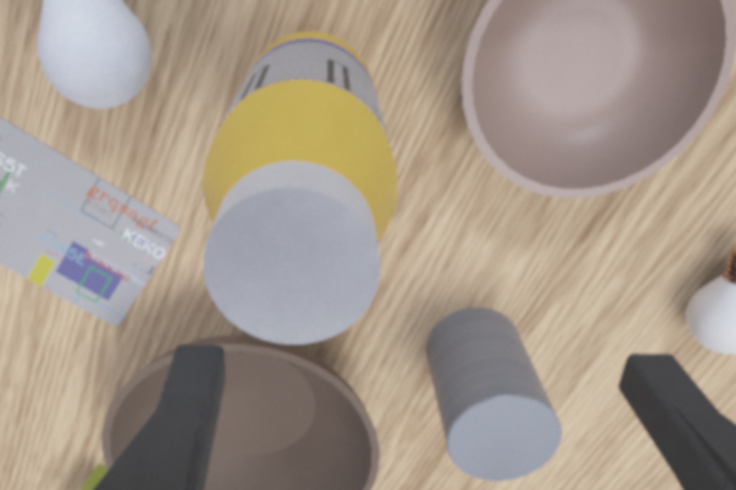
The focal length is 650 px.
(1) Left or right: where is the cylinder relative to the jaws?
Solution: right
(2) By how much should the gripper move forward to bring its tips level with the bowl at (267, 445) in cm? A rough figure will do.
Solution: 12
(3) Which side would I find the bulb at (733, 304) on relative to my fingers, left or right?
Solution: right
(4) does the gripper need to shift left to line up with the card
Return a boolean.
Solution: True
